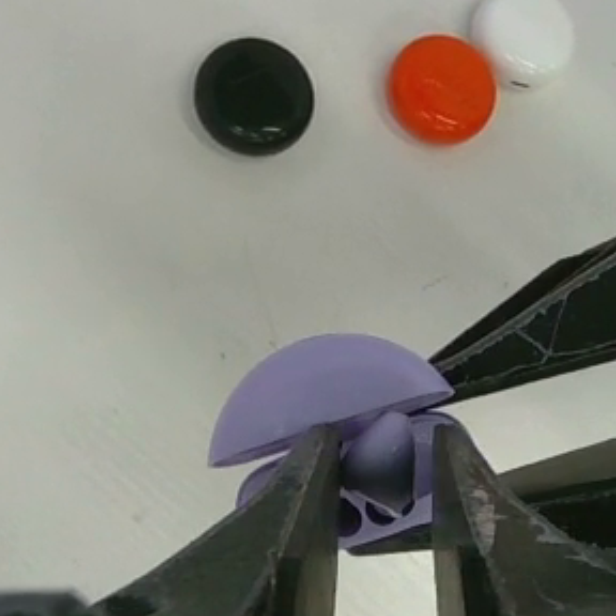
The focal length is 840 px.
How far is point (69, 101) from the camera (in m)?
0.332
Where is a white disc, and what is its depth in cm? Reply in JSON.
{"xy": [520, 24], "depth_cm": 37.4}
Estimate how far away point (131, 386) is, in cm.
32.3
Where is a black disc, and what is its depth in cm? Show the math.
Location: (253, 90)
Opposite edges: (195, 97), (313, 97)
Apparent size = 313 − 195 = 118 px
True size ≈ 4.7 cm
Depth = focal length × true size ÷ apparent size = 840 × 4.7 ÷ 118 = 33.5 cm
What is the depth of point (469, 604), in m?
0.083
